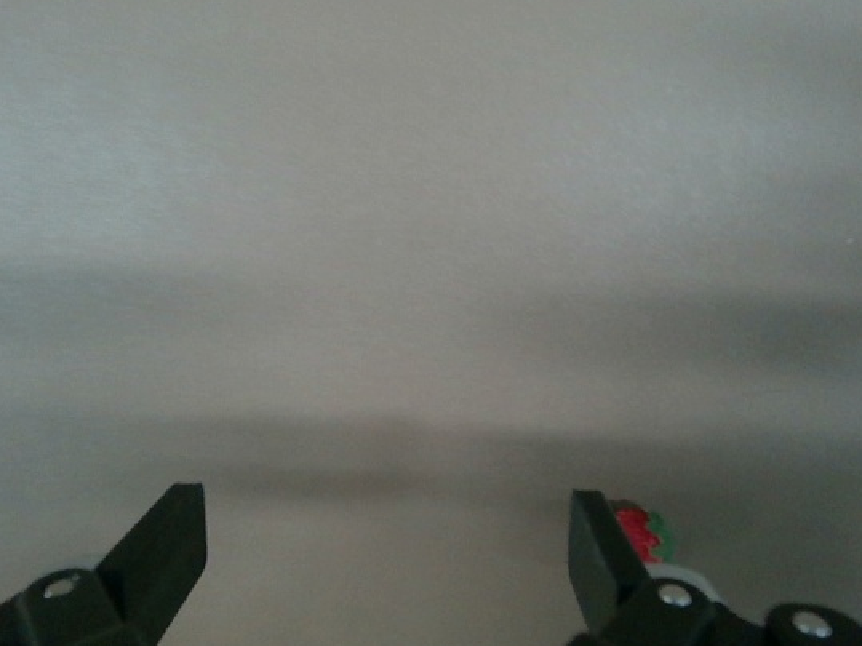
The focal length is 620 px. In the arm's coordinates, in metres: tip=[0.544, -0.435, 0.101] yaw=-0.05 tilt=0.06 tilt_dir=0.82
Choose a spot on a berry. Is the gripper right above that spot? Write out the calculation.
Berry: at (645, 531)
Where the gripper would land: (395, 422)
Offset right in the image: about 0.103 m
Offset up in the image: about -0.045 m
Image right, in the arm's axes = (cos(yaw), sin(yaw)) = (cos(-0.05), sin(-0.05)) = (0.999, -0.050)
Image up, in the arm's axes = (-sin(yaw), cos(yaw)) = (0.050, 0.999)
Move = offset right * image right + offset up * image up = 0.103 * (0.999, -0.050) + (-0.045) * (0.050, 0.999) = (0.101, -0.050) m
Goal = tip + move = (0.544, -0.435) + (0.101, -0.050) = (0.645, -0.485) m
Distance to move = sqrt(0.101^2 + (-0.050)^2) = 0.113 m
Lined up (within 0.02 m)? 0.113 >= 0.02, so no
